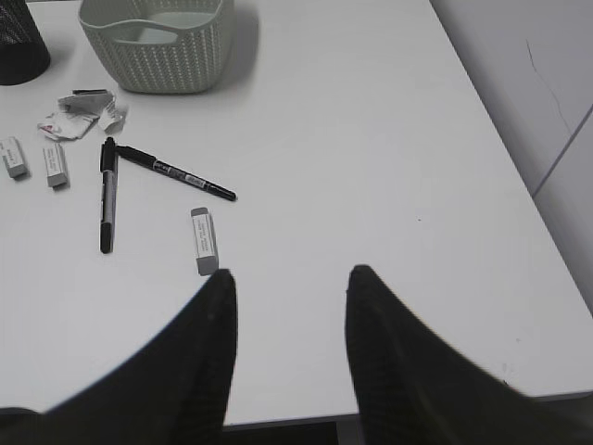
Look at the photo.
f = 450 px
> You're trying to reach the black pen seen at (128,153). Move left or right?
left
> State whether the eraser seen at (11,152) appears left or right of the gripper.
left
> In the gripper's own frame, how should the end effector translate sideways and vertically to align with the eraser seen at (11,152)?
0.275 meters left; 0.068 meters down
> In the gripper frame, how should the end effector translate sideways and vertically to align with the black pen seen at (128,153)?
0.162 meters left; 0.070 meters down
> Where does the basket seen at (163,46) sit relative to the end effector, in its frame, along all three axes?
0.125 meters left; 0.028 meters up; 0.395 meters forward
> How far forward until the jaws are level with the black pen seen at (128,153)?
0.349 meters
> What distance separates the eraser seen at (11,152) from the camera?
0.458 meters
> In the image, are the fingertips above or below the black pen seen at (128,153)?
below
